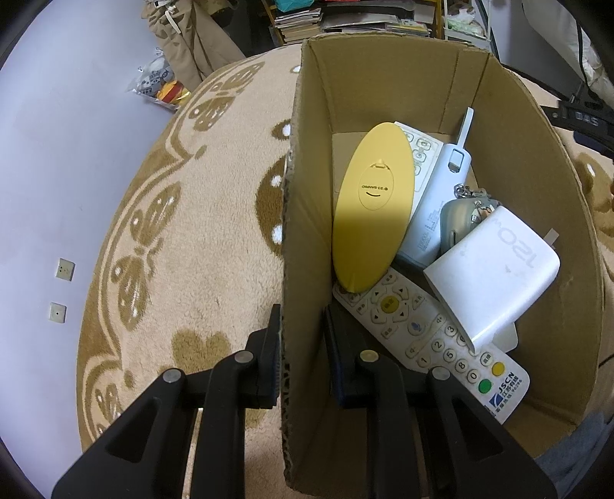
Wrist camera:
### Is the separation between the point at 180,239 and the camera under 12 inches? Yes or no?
Yes

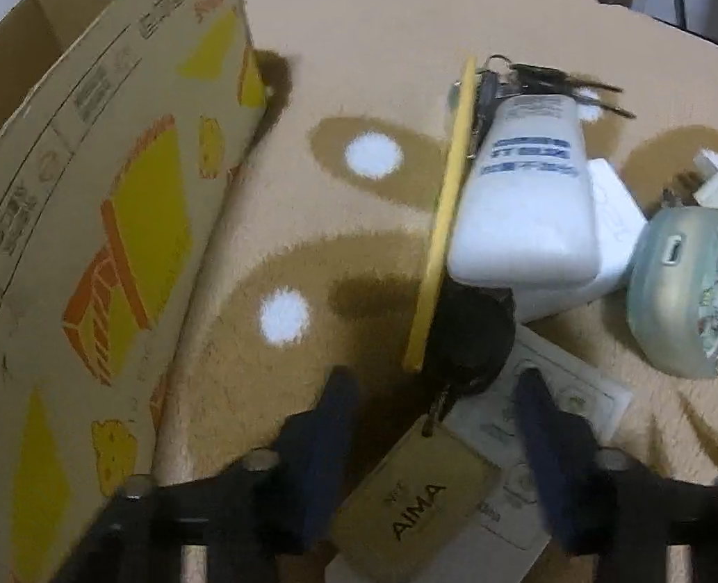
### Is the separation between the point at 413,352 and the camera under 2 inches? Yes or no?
No

